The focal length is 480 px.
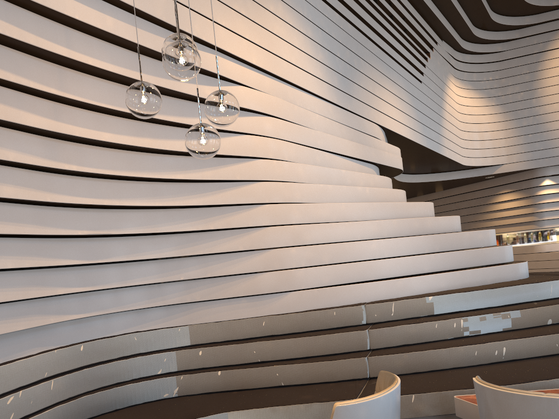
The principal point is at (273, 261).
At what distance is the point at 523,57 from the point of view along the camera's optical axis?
9987mm

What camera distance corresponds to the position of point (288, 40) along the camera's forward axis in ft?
13.9

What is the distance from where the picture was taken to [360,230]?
4.31m

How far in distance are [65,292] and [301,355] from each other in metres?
1.77

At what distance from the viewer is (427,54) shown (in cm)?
838

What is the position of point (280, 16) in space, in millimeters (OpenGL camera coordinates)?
(55, 2116, -4156)

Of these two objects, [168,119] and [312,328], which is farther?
[312,328]

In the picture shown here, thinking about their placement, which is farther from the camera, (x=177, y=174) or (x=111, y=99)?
(x=177, y=174)

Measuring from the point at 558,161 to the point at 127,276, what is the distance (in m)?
9.61

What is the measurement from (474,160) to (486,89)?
157 centimetres

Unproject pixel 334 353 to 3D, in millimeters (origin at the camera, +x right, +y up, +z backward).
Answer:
(475, -725, -3781)

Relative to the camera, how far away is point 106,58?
2761 millimetres

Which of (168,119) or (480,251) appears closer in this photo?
(168,119)

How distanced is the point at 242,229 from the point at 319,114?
1.63 m

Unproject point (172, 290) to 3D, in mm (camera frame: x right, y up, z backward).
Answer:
(-779, -223, -3709)

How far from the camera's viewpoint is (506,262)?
4845 millimetres

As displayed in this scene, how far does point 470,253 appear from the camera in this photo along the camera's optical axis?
15.3 ft

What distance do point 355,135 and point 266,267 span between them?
226 centimetres

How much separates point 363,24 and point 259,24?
246 cm

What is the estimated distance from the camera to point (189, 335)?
148 inches

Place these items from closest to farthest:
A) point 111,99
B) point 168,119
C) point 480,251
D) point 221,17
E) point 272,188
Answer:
point 111,99 → point 168,119 → point 221,17 → point 272,188 → point 480,251

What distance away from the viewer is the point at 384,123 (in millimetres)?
6087

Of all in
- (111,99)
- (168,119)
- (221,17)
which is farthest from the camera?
(221,17)
